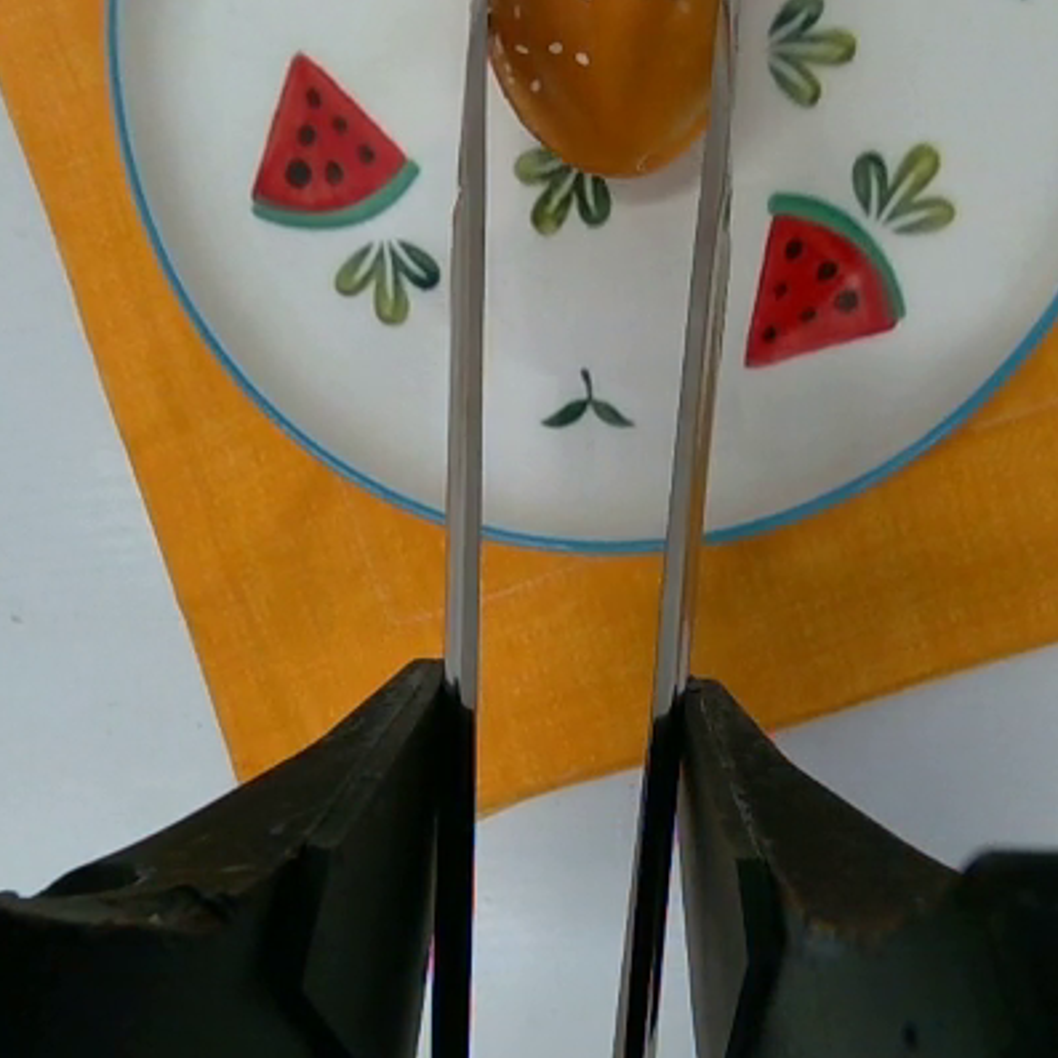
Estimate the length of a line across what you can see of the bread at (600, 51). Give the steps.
True size ≈ 3.7 cm
Edges: (491, 51), (712, 51)
Size in the image = 712 - 491 = 221 px
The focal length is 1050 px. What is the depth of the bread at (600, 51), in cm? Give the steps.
Distance = focal length × true size / size in the image = 1050 × 3.7 / 221 = 17.6 cm
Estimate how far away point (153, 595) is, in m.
0.245
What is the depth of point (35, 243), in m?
0.238
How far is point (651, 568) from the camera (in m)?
0.228
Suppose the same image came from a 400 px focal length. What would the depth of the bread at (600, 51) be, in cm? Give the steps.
Distance = focal length × true size / size in the image = 400 × 3.7 / 221 = 6.7 cm
